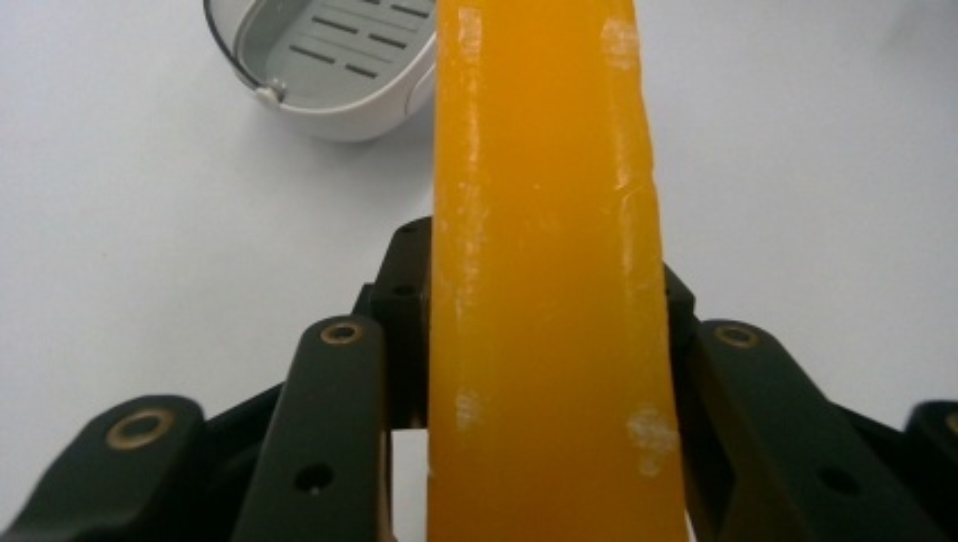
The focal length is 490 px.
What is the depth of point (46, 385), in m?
0.194
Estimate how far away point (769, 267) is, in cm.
21.6
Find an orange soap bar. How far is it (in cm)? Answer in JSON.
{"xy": [556, 457], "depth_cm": 6.7}
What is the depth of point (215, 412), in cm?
19.3
